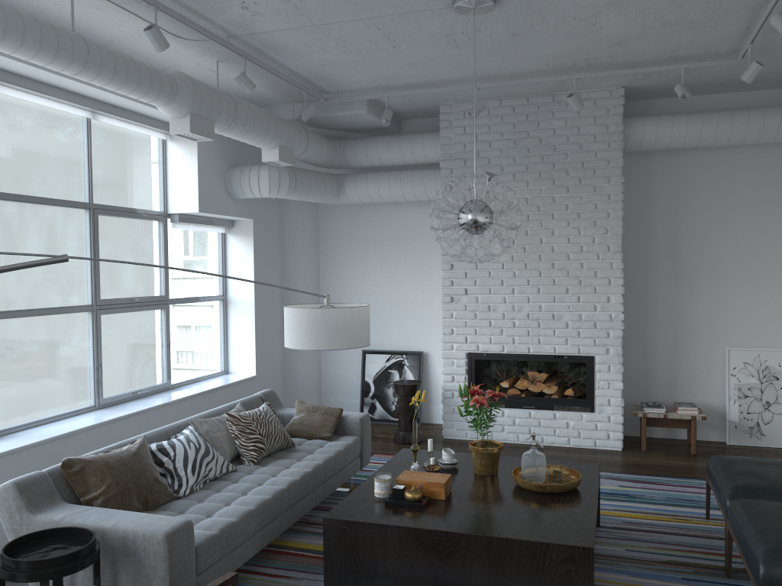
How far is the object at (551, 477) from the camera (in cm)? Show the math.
Opposite edges: (512, 477), (581, 477)
Actual size ≈ 39.1 cm
Apparent size = 581 - 512 = 69 px
Focal length ≈ 680 px
Distance from the camera = focal length * actual size / apparent size = 680 * 39.1 / 69 = 385.3 cm
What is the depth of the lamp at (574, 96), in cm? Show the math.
Opposite edges: (573, 80), (581, 109)
Actual size ≈ 23.9 cm
Apparent size = sqrt((581 - 573)^2 + (109 - 80)^2) = 30 px
Distance from the camera = focal length * actual size / apparent size = 680 * 23.9 / 30 = 541.7 cm
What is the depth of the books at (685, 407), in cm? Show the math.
Opposite edges: (674, 406), (697, 407)
Actual size ≈ 20.8 cm
Apparent size = sqrt((697 - 674)^2 + (407 - 406)^2) = 23 px
Distance from the camera = focal length * actual size / apparent size = 680 * 20.8 / 23 = 615.0 cm
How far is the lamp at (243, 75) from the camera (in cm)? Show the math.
Opposite edges: (244, 58), (255, 87)
Actual size ≈ 22.0 cm
Apparent size = sqrt((255 - 244)^2 + (87 - 58)^2) = 31 px
Distance from the camera = focal length * actual size / apparent size = 680 * 22.0 / 31 = 482.6 cm
